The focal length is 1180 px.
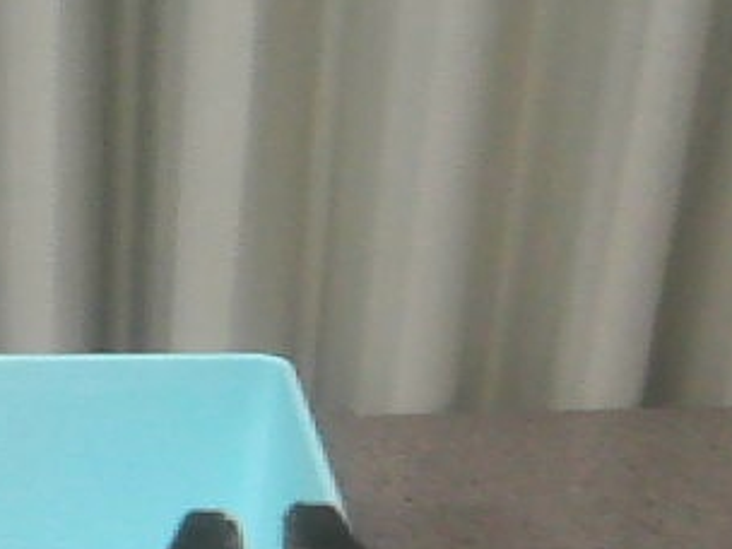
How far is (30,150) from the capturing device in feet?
2.073

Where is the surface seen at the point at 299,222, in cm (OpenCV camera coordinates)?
(-4.0, -3.1, 70.7)

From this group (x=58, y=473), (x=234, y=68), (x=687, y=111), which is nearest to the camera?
(x=58, y=473)

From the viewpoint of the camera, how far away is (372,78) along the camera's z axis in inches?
26.75

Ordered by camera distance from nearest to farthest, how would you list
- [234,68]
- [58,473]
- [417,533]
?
[58,473] → [417,533] → [234,68]

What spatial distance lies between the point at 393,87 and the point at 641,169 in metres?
0.150

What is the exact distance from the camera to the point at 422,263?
69.3cm

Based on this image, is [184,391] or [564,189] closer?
[184,391]

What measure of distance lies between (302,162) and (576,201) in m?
0.165

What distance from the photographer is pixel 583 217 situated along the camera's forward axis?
72.0 centimetres

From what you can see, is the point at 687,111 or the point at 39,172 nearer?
the point at 39,172

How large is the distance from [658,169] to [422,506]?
0.240 meters

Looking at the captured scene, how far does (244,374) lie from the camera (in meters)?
0.504

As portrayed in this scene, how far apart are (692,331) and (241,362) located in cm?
36.3

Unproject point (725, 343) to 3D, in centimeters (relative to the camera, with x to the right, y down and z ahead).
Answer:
(22.3, 4.3, 76.6)

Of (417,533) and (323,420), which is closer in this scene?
(417,533)

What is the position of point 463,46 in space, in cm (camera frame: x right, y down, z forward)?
(5.2, -12.3, 65.7)

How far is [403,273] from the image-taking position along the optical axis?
2.295ft

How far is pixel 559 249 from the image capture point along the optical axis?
73.1cm

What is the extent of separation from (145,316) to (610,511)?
28.3 cm

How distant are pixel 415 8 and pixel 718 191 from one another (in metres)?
0.222

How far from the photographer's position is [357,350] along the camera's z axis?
0.725 m

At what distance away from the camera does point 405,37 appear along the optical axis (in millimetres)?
663
